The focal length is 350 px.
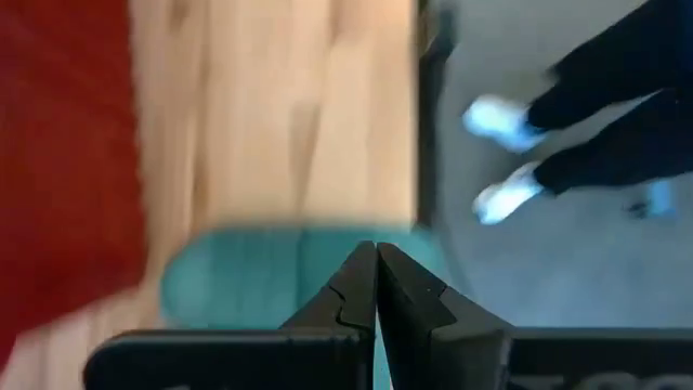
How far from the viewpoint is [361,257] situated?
0.300ft

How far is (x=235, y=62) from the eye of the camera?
0.370 metres

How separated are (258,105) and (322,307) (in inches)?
13.38

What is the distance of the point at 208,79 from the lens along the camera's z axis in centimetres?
36.4

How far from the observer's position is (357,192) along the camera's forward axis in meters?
0.372

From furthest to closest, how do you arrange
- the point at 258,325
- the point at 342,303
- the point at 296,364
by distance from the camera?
the point at 258,325
the point at 342,303
the point at 296,364

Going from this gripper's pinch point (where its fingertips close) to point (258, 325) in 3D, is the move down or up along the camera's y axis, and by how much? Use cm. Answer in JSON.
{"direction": "down", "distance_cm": 9.5}

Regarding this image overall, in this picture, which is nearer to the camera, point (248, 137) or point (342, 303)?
point (342, 303)

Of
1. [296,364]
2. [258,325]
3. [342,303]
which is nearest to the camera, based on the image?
[296,364]

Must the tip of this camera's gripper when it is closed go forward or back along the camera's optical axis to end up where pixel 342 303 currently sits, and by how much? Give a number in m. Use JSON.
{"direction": "back", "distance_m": 0.044}

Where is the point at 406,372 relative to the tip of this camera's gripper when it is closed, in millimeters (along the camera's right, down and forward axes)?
(2, 18, -35)

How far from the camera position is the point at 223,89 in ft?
1.201

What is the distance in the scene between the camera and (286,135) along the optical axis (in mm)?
373

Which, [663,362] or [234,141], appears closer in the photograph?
[663,362]

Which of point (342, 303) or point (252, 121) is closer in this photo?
point (342, 303)

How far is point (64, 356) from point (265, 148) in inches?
10.66

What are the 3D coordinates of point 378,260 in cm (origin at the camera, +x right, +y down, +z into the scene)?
(0.8, 1.6, 9.0)

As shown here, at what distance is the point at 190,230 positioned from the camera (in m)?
0.348

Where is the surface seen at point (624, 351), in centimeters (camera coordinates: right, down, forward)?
(2.8, 1.6, 3.6)

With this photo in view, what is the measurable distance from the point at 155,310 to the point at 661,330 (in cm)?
38.5

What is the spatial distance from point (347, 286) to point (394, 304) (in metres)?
0.014

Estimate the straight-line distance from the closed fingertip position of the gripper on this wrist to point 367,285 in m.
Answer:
0.036

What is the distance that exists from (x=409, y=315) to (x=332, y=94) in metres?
0.332

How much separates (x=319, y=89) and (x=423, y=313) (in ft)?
1.122

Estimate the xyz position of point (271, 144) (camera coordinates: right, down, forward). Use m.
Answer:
(-0.082, -0.056, 0.369)

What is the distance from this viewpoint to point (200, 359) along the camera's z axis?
35 mm

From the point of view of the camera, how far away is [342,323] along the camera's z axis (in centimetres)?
5.9
